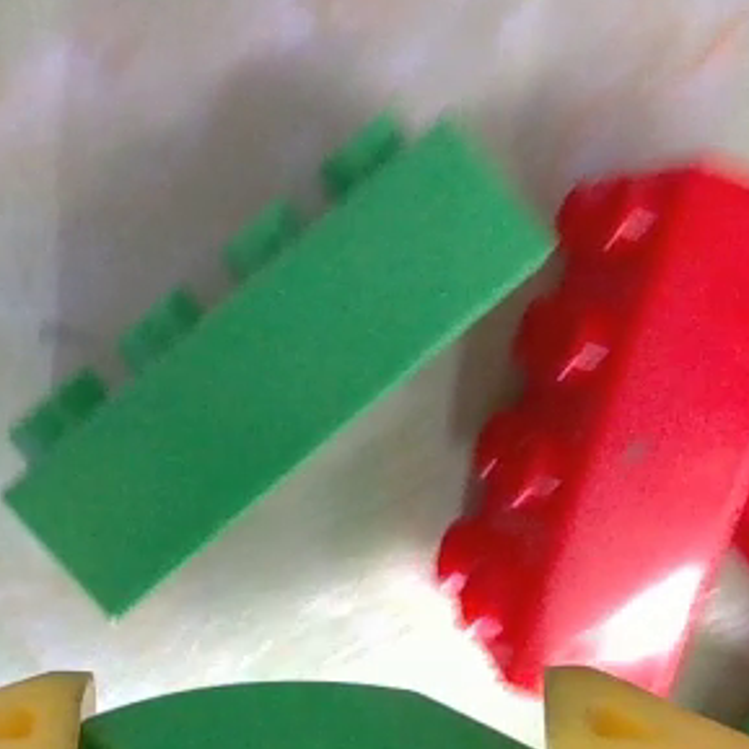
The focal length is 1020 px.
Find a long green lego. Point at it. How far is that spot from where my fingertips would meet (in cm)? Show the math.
Where the fingertips would meet: pixel (307, 667), depth ~ 9.5 cm
Long green lego: pixel (283, 351), depth ~ 10.9 cm
Forward = object depth - fingertip depth = 10.9 - 9.5 = 1.4 cm
Right of the fingertips ~ -0.2 cm
Down from the fingertips ~ -3.0 cm
Distance = sqrt(forward**2 + right**2 + down**2) = sqrt(1.4**2 + (-0.2)**2 + (-3.0)**2) = 3.3 cm
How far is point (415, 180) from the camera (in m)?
0.108
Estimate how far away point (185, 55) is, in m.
0.136
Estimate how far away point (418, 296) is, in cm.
10.9
